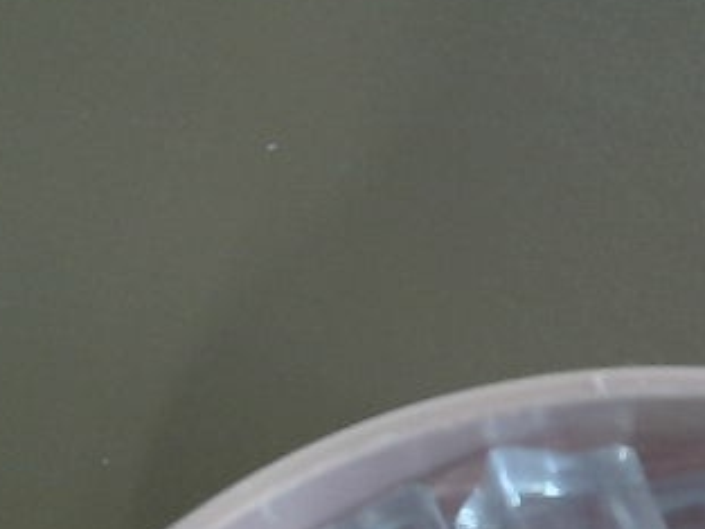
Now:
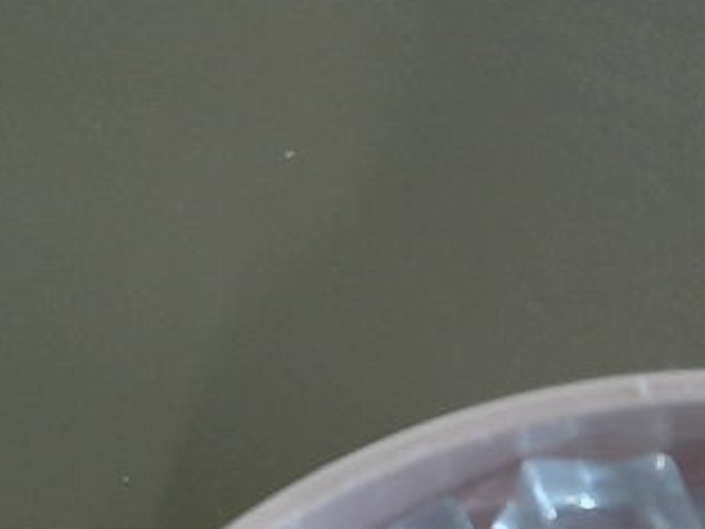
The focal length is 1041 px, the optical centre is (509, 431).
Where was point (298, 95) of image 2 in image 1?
[280, 89]
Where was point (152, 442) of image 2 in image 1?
[131, 425]
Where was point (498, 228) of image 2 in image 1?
[474, 224]
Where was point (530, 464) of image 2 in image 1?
[497, 453]
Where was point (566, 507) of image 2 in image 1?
[530, 495]
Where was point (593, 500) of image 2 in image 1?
[557, 489]
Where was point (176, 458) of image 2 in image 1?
[155, 441]
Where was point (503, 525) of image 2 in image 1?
[469, 511]
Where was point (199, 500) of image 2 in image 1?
[176, 484]
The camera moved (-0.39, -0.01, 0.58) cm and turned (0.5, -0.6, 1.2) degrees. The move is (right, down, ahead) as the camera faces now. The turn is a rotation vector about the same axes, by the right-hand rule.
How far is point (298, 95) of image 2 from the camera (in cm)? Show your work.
Match in image 1: (280, 89)
Lens distortion: small
With the camera's turn undone = (280, 89) rotated by (-0.5, 0.6, -1.2) degrees = (285, 105)
Shift in x = 285 - 298 = -13 px
Pixels from centre = 285 - 509 = -224 px
Depth = (focal length * move right - pixels from centre * move ahead) / shift = (1041 * (-0.39) - (-224) * 0.58) / (-13) = (-405.99 - (-129.92)) / (-13) = -276.07 / (-13) = 21.2 cm
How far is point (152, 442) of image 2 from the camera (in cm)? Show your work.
Match in image 1: (131, 425)
Lens distortion: small
With the camera's turn undone = (131, 425) rotated by (-0.5, 0.6, -1.2) degrees = (143, 442)
Shift in x = 143 - 152 = -9 px, too small to triangulate
Depth: about 22.4 cm
